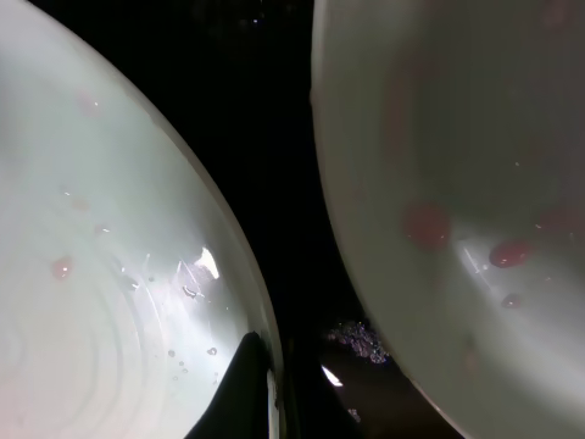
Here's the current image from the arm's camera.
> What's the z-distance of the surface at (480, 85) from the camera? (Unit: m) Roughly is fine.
Roughly 0.07 m from the viewpoint.
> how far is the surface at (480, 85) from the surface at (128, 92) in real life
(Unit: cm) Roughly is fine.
It comes to 7 cm.
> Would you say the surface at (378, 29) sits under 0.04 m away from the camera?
nope
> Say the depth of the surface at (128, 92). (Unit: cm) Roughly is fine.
It's roughly 8 cm from the lens.
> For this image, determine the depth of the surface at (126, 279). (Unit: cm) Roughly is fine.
Estimated at 9 cm.
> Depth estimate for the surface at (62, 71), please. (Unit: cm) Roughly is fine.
8 cm.
